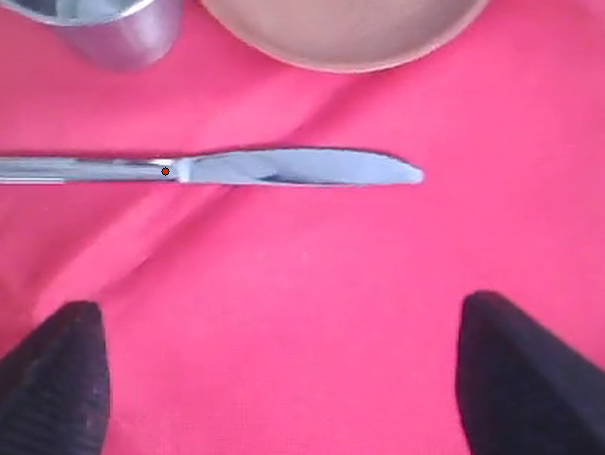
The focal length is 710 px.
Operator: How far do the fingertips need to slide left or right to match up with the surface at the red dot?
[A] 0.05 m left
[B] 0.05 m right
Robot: A
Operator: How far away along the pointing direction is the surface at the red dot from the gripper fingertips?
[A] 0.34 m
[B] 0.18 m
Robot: B
